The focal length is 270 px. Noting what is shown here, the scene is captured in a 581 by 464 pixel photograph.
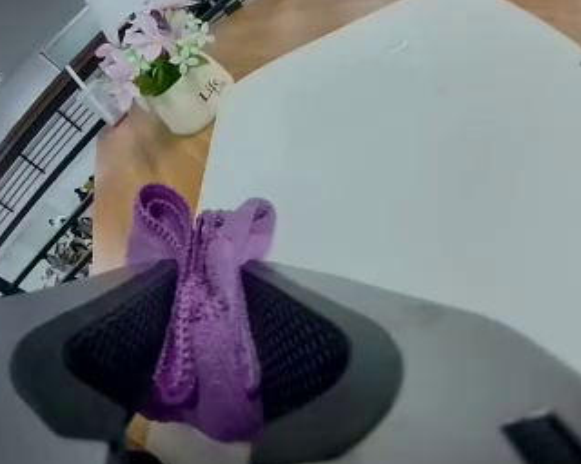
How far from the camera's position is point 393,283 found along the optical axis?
4.51 inches

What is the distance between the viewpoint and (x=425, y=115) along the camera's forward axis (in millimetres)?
133

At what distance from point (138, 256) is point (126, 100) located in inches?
10.91

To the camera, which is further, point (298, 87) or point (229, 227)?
point (298, 87)

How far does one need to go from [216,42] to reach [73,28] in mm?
5851

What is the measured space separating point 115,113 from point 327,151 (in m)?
0.726

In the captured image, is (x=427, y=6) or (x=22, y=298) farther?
(x=427, y=6)

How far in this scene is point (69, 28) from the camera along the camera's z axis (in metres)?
3.158

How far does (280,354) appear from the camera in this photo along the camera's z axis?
103 mm

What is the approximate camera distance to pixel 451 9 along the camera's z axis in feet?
0.486

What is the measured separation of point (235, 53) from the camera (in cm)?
45.2

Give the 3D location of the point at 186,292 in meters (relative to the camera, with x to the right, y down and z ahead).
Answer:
(-0.041, 0.026, 0.110)

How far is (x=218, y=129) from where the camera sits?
217mm

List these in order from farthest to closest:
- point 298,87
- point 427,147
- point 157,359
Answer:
1. point 298,87
2. point 427,147
3. point 157,359

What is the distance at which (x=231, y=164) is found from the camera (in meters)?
0.190

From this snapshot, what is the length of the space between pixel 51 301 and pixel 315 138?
6.01 inches

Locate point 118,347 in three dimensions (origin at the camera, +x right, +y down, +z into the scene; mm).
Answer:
(-50, 40, 78)

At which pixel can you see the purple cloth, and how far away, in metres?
[206, 305], 0.111 metres
